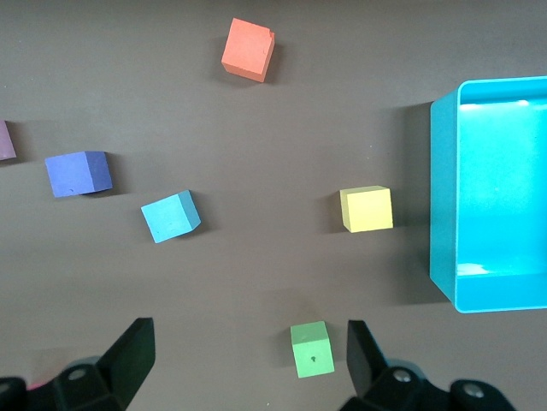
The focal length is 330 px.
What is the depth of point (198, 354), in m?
0.59
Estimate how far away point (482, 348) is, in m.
0.59
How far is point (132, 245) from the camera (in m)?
0.56
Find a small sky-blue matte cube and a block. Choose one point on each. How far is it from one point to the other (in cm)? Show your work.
Small sky-blue matte cube: at (172, 217), depth ~ 49.1 cm
Block: at (249, 43), depth ~ 45.7 cm
Difference in the image plane ~ 27.0 cm
Depth difference = 49.1 - 45.7 = 3.4 cm
Straight-line distance = sqrt(difference in the image plane**2 + depth difference**2) = sqrt(27.0**2 + 3.4**2) = 27.2 cm
